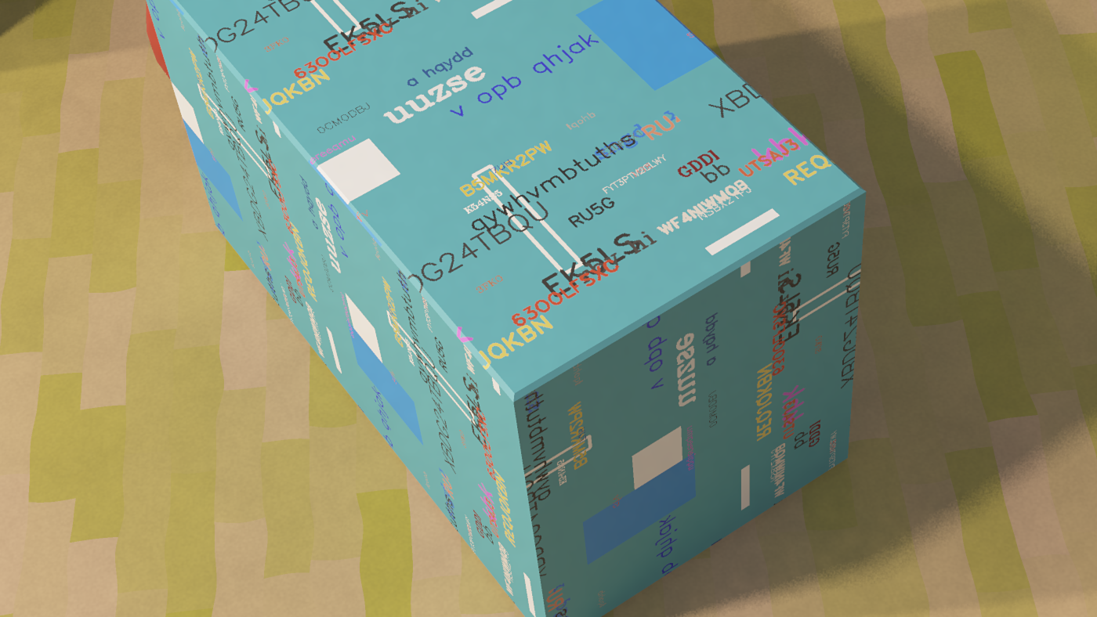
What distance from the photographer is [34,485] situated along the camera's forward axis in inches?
16.39

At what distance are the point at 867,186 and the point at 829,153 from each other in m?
0.01

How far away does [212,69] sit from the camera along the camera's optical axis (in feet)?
1.25

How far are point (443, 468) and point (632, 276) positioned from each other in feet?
0.23

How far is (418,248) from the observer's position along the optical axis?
1.121 ft

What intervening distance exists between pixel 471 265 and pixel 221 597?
0.10 meters

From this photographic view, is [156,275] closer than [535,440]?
No

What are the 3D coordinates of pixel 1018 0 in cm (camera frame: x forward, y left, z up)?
(48.0, -10.9, 7.1)

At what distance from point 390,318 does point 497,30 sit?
56 mm

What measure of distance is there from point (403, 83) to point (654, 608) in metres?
0.11

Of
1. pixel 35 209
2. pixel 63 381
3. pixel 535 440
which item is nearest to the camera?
pixel 535 440

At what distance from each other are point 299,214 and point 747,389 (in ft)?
0.29

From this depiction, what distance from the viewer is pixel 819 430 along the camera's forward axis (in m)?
0.39

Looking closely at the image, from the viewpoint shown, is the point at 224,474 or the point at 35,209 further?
the point at 35,209

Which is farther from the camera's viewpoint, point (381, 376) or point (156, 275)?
point (156, 275)

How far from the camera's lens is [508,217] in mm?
344

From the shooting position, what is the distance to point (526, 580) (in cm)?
37.3

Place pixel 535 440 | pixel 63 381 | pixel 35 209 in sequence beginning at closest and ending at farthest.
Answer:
pixel 535 440 < pixel 63 381 < pixel 35 209

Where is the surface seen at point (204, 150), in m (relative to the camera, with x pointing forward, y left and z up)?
(0.425, 0.071, 0.032)

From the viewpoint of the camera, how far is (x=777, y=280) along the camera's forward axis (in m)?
0.34

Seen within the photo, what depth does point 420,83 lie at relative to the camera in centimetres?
36.5

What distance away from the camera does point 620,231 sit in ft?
1.12

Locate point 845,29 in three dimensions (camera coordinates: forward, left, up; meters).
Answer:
(0.478, -0.069, 0.064)
